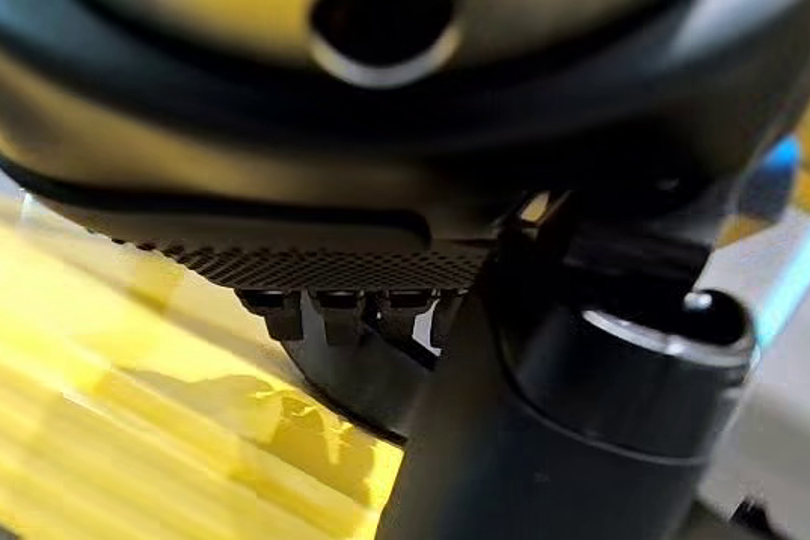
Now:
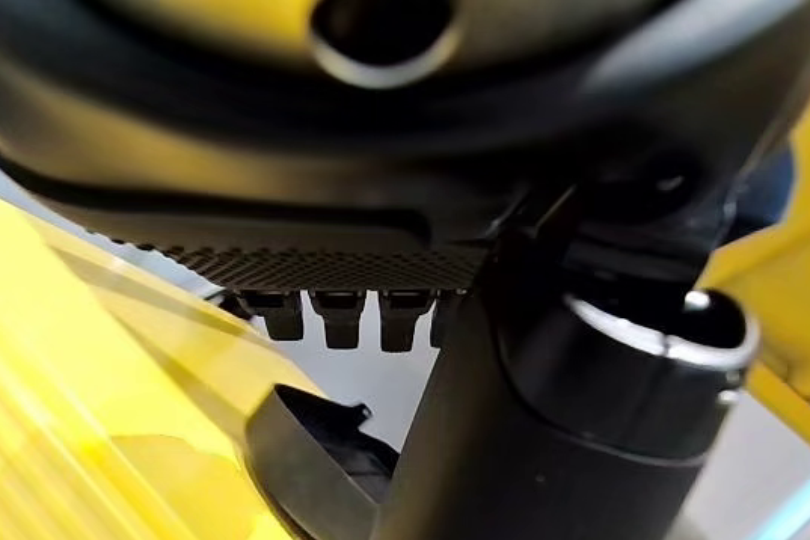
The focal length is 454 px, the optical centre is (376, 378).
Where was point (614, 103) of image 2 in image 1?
on the gripper
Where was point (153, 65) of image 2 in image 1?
on the gripper
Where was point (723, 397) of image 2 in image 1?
on the gripper
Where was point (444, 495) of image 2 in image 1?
on the gripper
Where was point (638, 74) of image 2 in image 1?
on the gripper
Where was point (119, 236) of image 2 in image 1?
on the gripper
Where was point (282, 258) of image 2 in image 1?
on the gripper
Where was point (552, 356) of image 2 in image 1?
on the gripper
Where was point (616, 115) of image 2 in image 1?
on the gripper
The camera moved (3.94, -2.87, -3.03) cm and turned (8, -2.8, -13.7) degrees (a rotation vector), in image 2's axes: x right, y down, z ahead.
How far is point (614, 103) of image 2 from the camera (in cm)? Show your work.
Match in image 1: it moves with the camera, so can't triangulate
Estimated depth ≈ 4.4 cm
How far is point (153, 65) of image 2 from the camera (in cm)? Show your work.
Match in image 1: it moves with the camera, so can't triangulate
Estimated depth ≈ 4.4 cm
